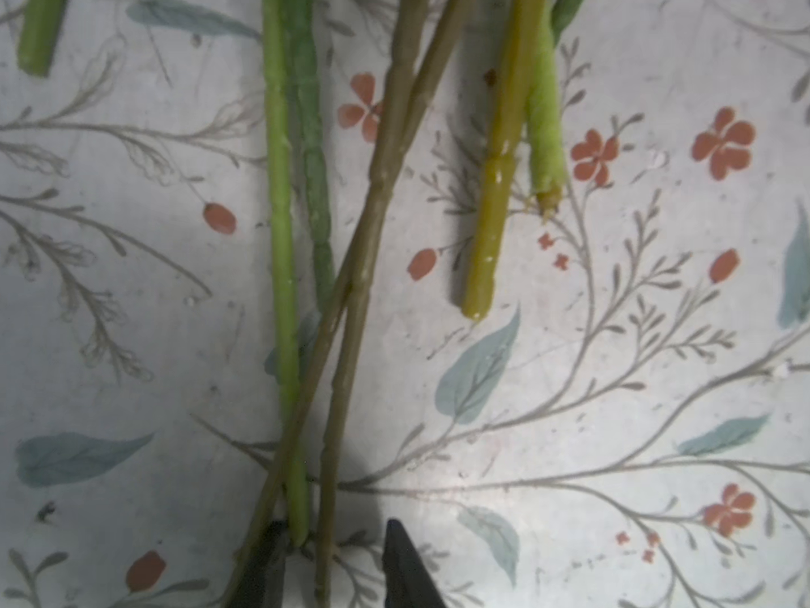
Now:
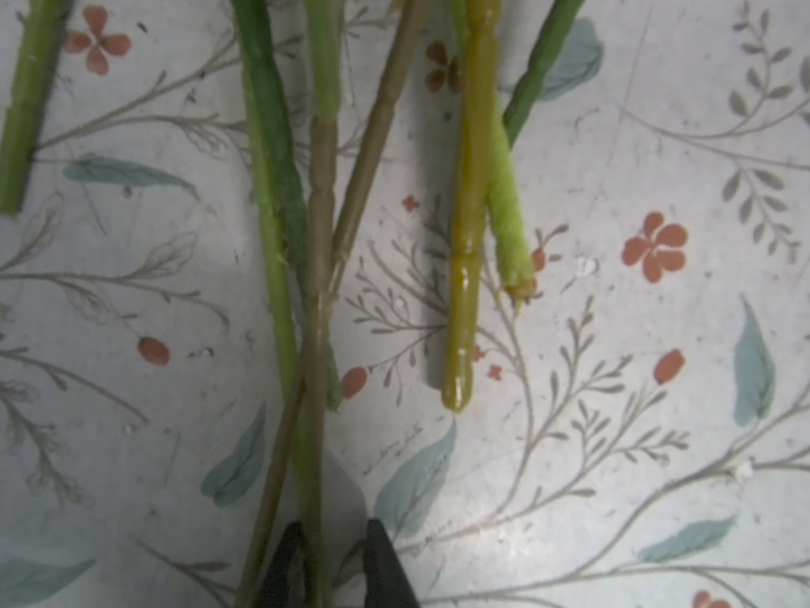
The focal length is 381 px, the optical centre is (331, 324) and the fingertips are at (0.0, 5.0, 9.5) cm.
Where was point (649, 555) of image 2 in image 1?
[688, 448]
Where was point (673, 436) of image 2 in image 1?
[720, 335]
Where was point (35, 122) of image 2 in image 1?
out of view
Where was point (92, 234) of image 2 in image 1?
[157, 84]
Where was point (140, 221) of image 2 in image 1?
[209, 74]
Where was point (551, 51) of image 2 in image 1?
out of view
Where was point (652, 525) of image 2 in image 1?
[693, 420]
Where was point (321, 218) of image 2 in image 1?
[398, 89]
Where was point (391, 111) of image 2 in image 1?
out of view
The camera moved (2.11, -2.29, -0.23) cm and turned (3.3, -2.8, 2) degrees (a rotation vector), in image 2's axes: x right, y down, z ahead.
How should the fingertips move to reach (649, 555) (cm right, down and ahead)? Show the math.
Same point in image 1: (688, 448)
Lens distortion: small
With the camera's turn undone = (688, 448) rotated by (-3.3, 2.8, -2) degrees = (738, 466)
Shift in x = 738 − 649 = 89 px
Pixels from centre = 738 − 331 = 407 px
Depth = (focal length × move right − pixels from centre × move ahead) / shift = (381 × 2.11 − 407 × (-0.23)) / 89 = (803.91 − (-93.61)) / 89 = 897.52 / 89 = 10.1 cm
Right of the camera ≈ 8.4 cm
Down from the camera ≈ 5.7 cm
Offset = (right, down, depth) − fingertips = (8.4, 5.7, 10.1) − (0.0, 5.0, 9.5) = (8.4, 0.7, 0.6) cm
Between the fingers? no
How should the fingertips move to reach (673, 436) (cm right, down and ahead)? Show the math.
Same point in image 1: (720, 335)
Lens distortion: small
With the camera's turn undone = (720, 335) rotated by (-3.3, 2.8, -2) degrees = (762, 343)
Shift in y = 343 − 436 = -93 px
Pixels from centre = 343 − 324 = 19 px
Depth = (focal length × move down − pixels from centre × move ahead) / shift = (381 × (-2.29) − 19 × (-0.23)) / (-93) = (-872.49 − (-4.37)) / (-93) = -868.12 / (-93) = 9.3 cm
Right of the camera = (x − centre x) × depth / focal length = (673 − 331) × 9.3 / 381 = 8.3 cm
Down from the camera = (y − centre y) × depth / focal length = (436 − 324) × 9.3 / 381 = 2.7 cm
Offset = (right, down, depth) − fingertips = (8.3, 2.7, 9.3) − (0.0, 5.0, 9.5) = (8.3, -2.3, -0.2) cm
Between the fingers? no
